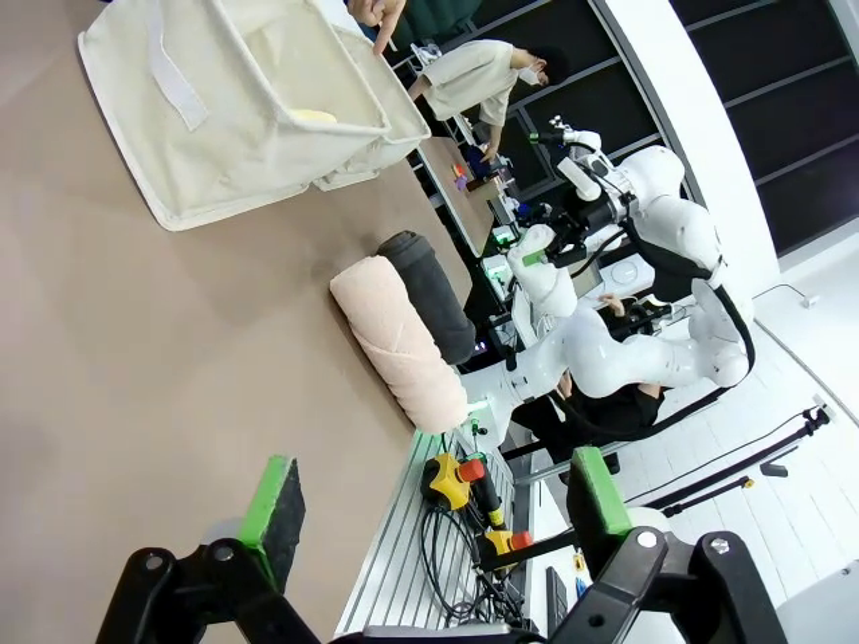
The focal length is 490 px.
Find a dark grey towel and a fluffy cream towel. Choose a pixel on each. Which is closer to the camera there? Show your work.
Dark grey towel: at (407, 248), depth ≈ 65.7 cm
Fluffy cream towel: at (389, 329), depth ≈ 51.7 cm
Depths: 51.7 < 65.7
Answer: fluffy cream towel
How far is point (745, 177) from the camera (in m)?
3.664
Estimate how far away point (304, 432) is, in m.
0.391
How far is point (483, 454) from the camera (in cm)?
101.6
